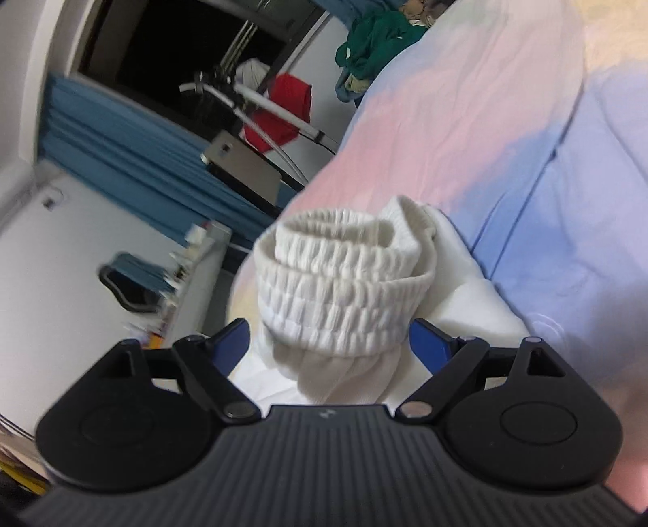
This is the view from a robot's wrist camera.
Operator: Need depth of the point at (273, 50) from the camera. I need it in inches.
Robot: 58.4in
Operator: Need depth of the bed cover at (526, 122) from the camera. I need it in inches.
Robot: 9.4in
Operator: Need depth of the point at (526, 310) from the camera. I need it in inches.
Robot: 7.1in
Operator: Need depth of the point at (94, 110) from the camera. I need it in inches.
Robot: 58.4in
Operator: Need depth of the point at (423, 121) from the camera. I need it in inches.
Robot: 15.2in
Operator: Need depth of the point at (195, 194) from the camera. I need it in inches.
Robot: 71.9in
